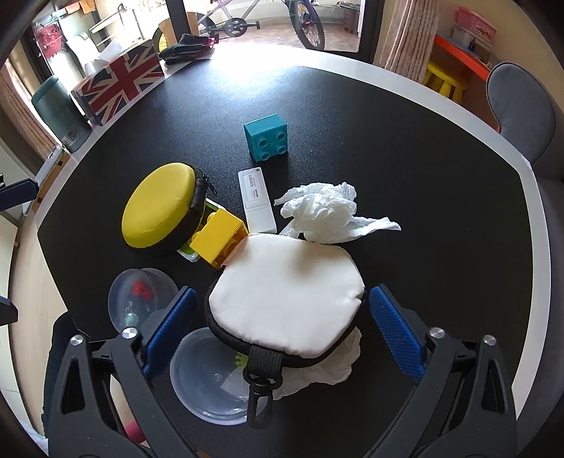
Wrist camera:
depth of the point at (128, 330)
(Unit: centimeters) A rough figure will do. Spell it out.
Six centimetres

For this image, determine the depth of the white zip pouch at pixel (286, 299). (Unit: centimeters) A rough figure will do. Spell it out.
Eleven centimetres

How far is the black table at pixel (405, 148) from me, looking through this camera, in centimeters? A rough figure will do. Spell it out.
Nineteen centimetres

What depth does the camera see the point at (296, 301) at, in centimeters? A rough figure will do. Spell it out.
Eleven centimetres

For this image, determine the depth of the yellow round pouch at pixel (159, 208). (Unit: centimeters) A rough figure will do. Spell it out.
Twelve centimetres

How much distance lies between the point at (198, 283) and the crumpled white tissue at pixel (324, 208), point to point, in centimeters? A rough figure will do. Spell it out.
Ten centimetres

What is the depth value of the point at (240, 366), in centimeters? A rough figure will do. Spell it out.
Eleven centimetres

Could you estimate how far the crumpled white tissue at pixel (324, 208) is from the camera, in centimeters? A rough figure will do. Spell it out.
Thirteen centimetres

